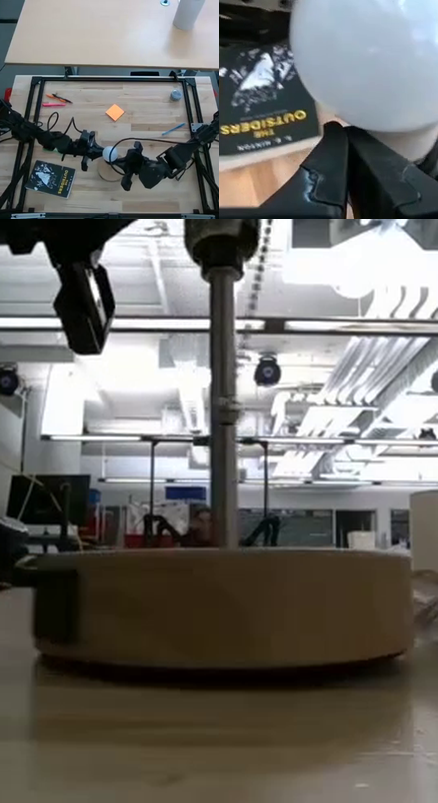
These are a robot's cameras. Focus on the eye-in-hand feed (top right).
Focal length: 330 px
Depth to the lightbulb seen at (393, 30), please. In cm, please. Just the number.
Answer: 8.2
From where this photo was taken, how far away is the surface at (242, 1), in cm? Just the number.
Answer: 16.7
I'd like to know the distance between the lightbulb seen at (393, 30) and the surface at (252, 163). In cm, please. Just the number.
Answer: 36.5
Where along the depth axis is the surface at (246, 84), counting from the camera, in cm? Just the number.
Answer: 48.1
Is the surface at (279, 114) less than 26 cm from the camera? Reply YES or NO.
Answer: NO
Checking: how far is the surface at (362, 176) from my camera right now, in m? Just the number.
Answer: 0.082
